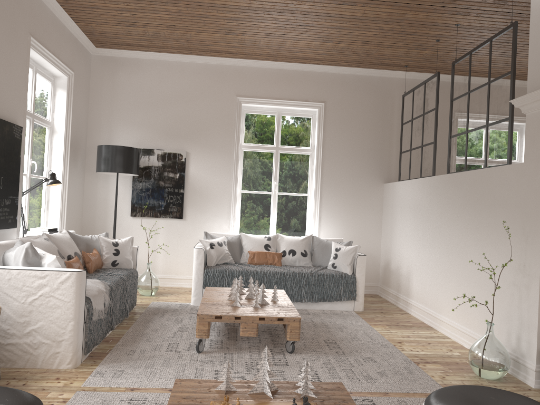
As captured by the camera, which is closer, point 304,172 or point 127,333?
point 127,333

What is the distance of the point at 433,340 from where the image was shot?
419 cm

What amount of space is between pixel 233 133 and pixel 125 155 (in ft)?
4.96

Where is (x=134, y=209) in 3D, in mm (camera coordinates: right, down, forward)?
(-1793, 94, 6174)

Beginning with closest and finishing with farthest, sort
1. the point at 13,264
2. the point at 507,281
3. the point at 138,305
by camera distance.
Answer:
the point at 13,264, the point at 507,281, the point at 138,305

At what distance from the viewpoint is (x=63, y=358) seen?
3029 mm

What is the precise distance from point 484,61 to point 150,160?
4100 millimetres

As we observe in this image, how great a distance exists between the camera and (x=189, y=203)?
6271 millimetres

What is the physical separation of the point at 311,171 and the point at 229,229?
1.41 meters

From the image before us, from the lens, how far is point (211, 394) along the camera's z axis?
199 cm

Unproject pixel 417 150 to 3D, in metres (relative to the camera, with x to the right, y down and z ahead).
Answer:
(1.79, -0.64, 5.67)

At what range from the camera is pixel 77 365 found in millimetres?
3068

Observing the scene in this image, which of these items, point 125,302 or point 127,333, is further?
point 125,302

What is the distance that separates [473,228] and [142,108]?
435 cm

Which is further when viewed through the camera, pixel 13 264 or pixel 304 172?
pixel 304 172

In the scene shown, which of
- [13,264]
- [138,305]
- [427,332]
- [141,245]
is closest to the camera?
[13,264]

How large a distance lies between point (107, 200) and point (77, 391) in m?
3.83

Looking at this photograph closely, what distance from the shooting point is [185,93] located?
628 centimetres

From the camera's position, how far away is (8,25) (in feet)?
12.9

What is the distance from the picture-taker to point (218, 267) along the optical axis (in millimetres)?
5220

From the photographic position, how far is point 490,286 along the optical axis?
3.73 meters

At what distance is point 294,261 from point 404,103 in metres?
2.59

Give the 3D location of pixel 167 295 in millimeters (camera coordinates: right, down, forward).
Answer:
(-1234, 1119, 5655)
